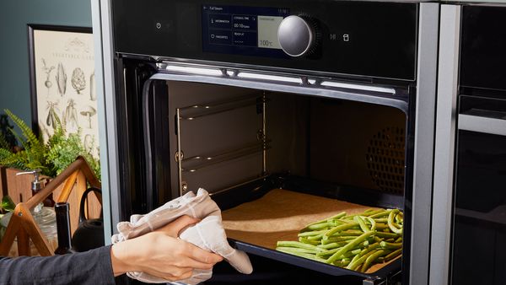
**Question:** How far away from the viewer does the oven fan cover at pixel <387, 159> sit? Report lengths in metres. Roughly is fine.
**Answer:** about 2.7 m

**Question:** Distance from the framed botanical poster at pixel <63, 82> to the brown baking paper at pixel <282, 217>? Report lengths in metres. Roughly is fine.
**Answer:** about 1.4 m

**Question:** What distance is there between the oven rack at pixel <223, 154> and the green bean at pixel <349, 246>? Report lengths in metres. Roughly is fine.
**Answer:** about 0.4 m

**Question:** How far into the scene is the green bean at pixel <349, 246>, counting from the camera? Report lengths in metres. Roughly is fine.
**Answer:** about 2.4 m

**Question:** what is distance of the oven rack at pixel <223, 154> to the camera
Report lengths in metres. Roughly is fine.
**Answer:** about 2.7 m

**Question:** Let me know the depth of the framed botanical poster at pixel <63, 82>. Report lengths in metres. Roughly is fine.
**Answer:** about 3.8 m

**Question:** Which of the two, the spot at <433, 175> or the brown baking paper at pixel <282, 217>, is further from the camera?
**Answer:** the brown baking paper at pixel <282, 217>

